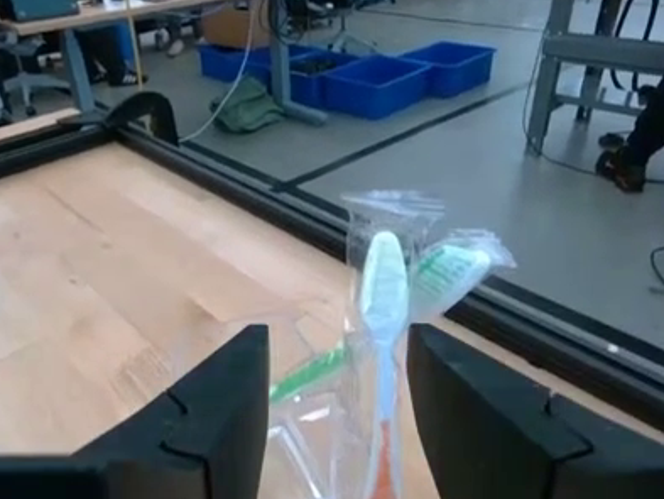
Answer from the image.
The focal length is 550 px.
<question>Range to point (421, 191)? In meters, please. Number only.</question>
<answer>2.380</answer>
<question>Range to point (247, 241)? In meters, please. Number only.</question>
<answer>0.472</answer>
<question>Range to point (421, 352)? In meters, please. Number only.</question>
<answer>0.098</answer>
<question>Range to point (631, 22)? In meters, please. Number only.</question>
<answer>2.777</answer>
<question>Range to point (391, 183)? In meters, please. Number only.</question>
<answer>2.447</answer>
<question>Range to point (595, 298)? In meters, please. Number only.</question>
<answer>1.757</answer>
